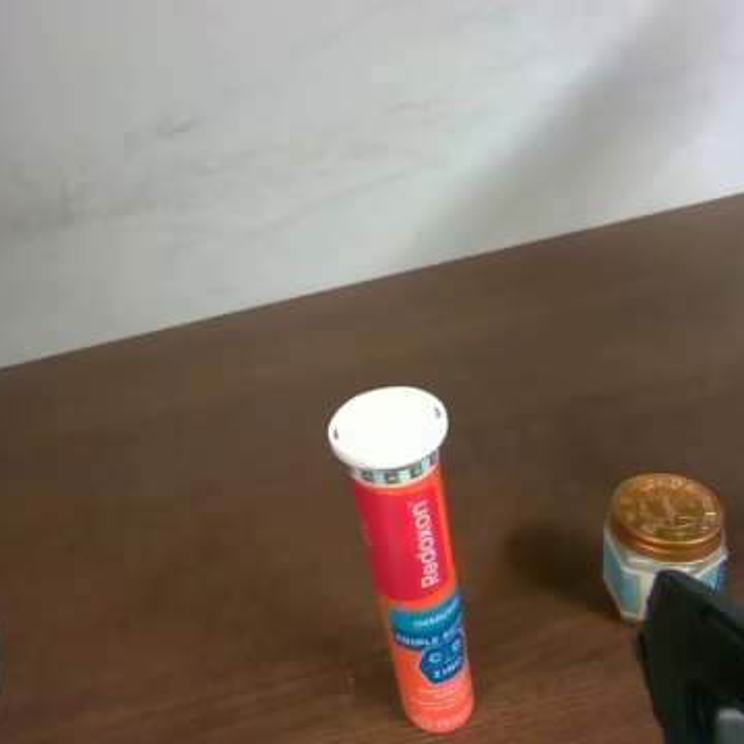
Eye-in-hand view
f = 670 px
L/R offset to the small gold-lidded jar (centimetres; use signs: + is left) ... -12.2
end effector lateral offset to the white cap (centimetres; use signs: + is left) ... -1.8
the white cap depth (centimetres) ... 18.3
TCP to the small gold-lidded jar along tool axis (centimetres) ... 12.0
